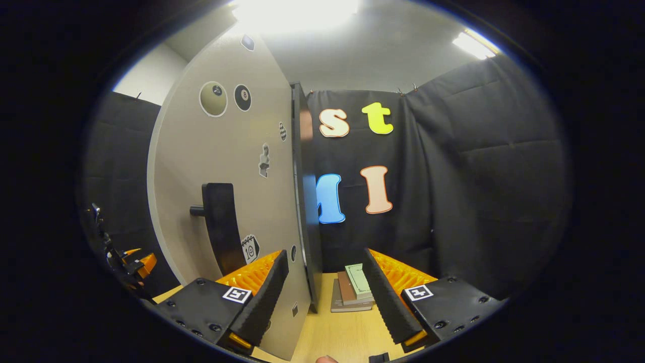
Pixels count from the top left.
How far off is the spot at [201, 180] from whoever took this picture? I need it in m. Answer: ~0.113 m.
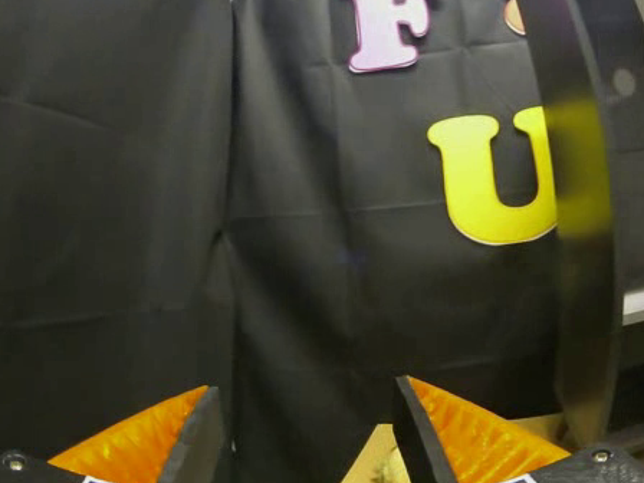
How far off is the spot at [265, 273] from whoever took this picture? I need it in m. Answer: ~0.939 m.
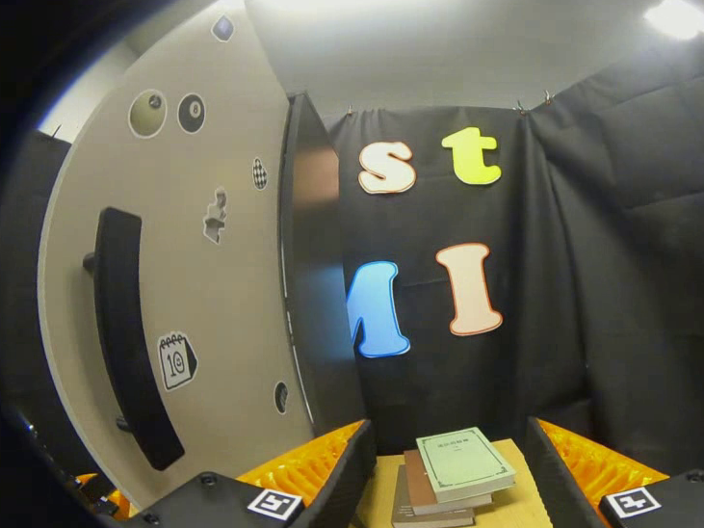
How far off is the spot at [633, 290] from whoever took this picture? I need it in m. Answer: ~0.475 m.
